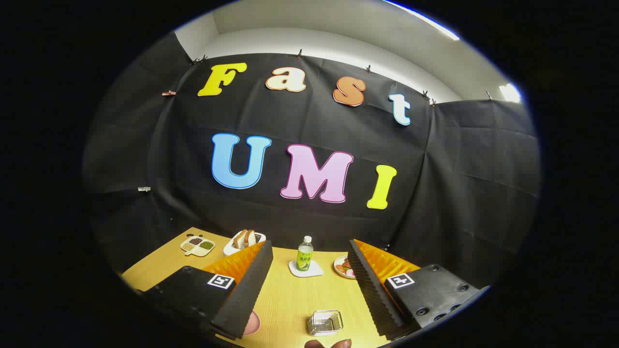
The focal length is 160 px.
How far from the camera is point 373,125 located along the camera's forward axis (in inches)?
34.02

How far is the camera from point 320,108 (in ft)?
2.662

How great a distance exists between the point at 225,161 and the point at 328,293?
882 millimetres

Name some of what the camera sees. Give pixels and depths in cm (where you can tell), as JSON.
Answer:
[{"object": "white coaster", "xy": [314, 272], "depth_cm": 60.1}, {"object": "wire holder", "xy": [325, 322]}, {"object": "table", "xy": [290, 300]}, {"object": "pink plate", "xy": [252, 323]}, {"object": "dish", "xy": [343, 267], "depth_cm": 64.9}, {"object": "divided tray", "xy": [198, 244], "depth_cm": 60.0}]

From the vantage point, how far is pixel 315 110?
0.808 metres

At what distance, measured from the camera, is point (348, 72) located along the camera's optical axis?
80.3 cm

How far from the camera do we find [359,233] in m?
0.937

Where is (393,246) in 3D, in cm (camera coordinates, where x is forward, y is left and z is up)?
(101.5, -62.1, -59.0)

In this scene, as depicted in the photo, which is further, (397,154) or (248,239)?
(397,154)

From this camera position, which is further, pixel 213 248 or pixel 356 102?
pixel 356 102

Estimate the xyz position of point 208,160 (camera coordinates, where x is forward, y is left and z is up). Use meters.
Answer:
(0.758, 0.603, 0.132)

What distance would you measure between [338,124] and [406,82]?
86.0cm

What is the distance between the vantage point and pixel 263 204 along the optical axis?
0.832 metres

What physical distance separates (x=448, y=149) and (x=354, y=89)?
0.813 metres

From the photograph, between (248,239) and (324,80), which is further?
(324,80)

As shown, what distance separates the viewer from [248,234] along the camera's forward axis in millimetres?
556

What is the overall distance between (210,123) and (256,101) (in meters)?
0.315

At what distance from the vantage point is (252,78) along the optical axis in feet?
2.387
